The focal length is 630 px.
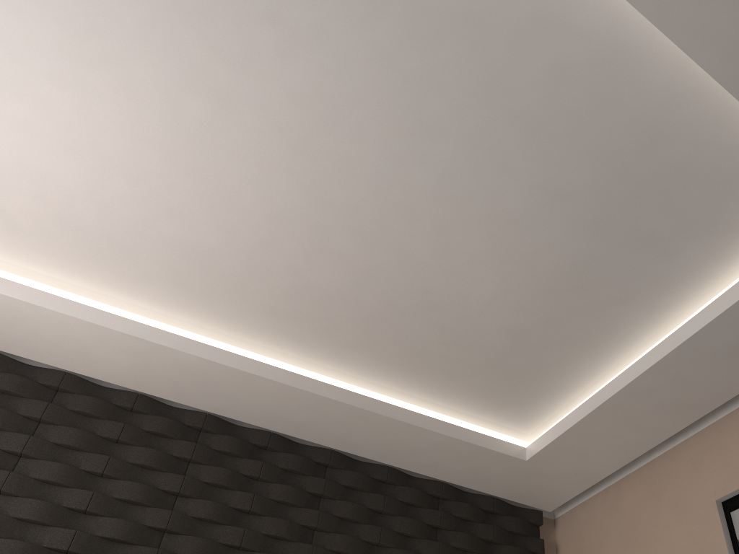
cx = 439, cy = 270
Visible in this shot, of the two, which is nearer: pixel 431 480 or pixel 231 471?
pixel 231 471

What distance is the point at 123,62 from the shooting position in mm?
2372

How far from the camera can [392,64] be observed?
2.31 m

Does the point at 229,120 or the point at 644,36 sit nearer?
the point at 644,36

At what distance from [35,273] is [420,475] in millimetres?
2622

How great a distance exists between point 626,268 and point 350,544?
2.27m

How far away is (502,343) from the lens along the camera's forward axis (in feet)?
11.4

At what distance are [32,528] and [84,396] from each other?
2.35 ft

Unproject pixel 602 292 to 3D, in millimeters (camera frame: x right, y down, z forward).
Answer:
(801, 107, 3120)

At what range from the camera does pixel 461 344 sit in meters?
3.49

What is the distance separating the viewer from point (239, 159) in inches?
105

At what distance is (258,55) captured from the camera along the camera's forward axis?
232 cm

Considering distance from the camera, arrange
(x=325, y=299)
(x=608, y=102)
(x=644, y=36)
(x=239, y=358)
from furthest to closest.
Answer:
(x=239, y=358) → (x=325, y=299) → (x=608, y=102) → (x=644, y=36)

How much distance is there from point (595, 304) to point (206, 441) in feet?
7.82

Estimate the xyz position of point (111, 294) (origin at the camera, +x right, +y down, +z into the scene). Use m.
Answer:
(-1.73, 0.13, 3.36)

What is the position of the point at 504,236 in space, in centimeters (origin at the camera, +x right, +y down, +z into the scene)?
(30, -15, 289)

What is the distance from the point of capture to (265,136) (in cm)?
257

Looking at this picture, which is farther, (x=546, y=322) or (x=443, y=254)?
(x=546, y=322)

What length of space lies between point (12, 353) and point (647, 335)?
3450mm

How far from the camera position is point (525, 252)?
2.95 m

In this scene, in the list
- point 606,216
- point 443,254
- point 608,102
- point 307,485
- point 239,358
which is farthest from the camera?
point 307,485

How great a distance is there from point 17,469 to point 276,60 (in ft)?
8.27

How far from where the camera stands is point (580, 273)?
3.03m
